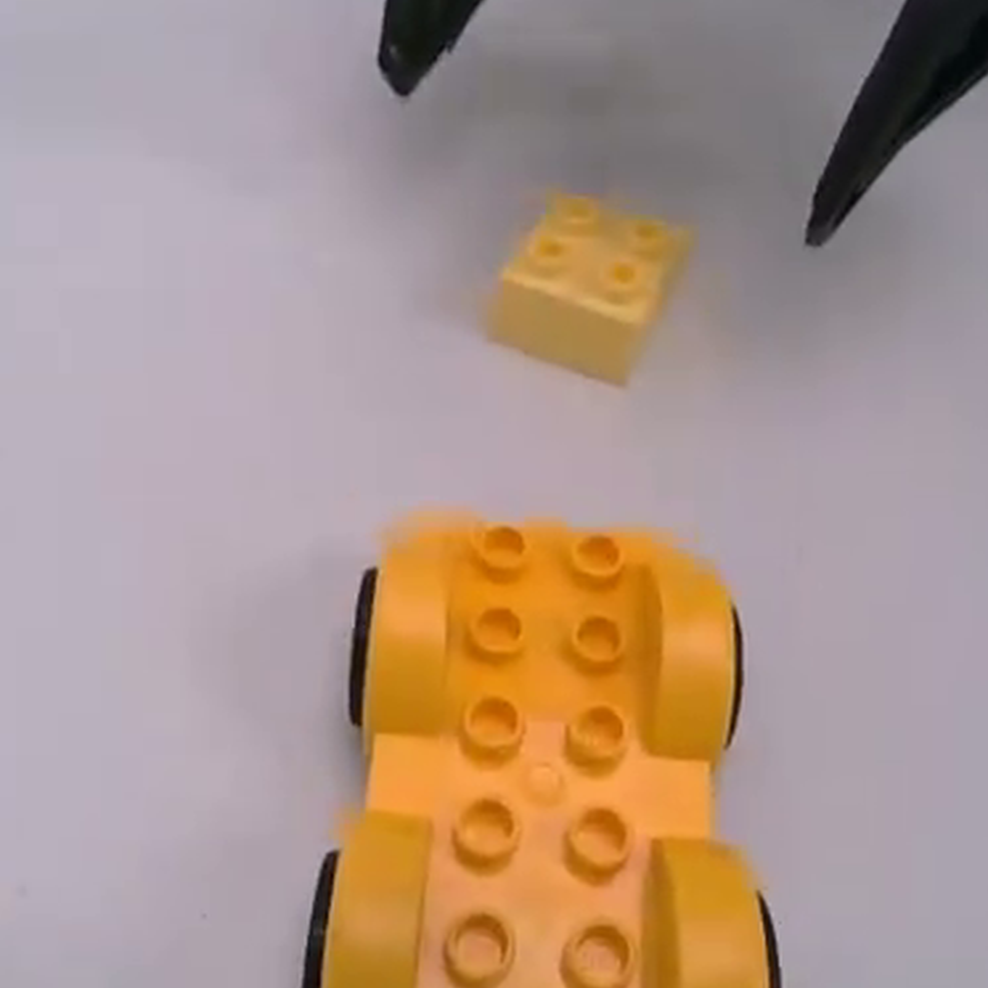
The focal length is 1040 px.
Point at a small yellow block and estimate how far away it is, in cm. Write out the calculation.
Position in the image: (584, 287)
Edge pixels: (555, 361), (614, 213)
Apparent size = √((614 - 555)² + (361 - 213)²) = 159 px
Physical size ≈ 3.6 cm
Distance from the camera = focal length × physical size / apparent size = 1040 × 3.6 / 159 = 23.5 cm
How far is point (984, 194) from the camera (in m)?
0.285
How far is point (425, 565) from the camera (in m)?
0.162
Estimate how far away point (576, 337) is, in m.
0.226
